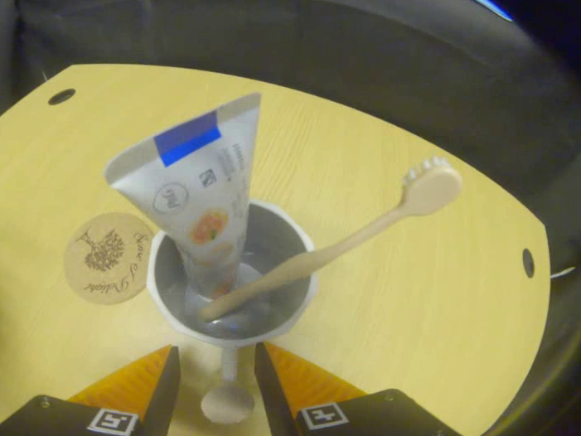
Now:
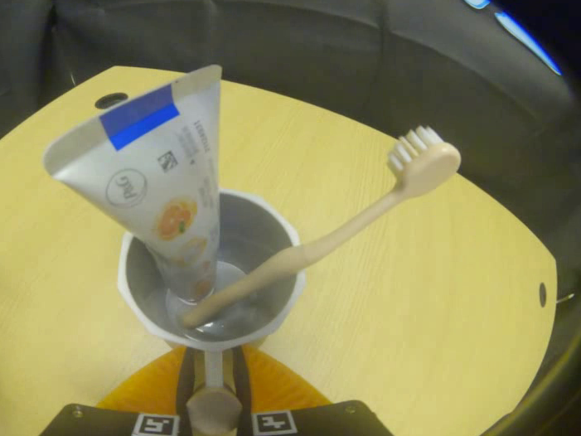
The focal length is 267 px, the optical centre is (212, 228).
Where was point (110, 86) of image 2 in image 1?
[66, 84]
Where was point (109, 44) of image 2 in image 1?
[67, 45]
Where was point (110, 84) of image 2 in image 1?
[66, 82]
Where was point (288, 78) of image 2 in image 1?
[217, 56]
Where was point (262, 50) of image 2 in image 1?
[190, 35]
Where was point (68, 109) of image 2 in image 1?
[26, 111]
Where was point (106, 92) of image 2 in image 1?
[60, 89]
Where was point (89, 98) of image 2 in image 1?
[46, 96]
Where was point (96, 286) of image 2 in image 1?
[27, 245]
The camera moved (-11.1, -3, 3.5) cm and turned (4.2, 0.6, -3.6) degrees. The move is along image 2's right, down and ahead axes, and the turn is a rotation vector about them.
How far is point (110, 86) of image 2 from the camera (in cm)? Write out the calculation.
Same point in image 1: (66, 84)
Lens distortion: too large to triangulate
Estimated depth ~ 40.4 cm
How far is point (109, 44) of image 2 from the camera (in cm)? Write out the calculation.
Same point in image 1: (67, 45)
Lens distortion: too large to triangulate
Estimated depth ~ 50.8 cm
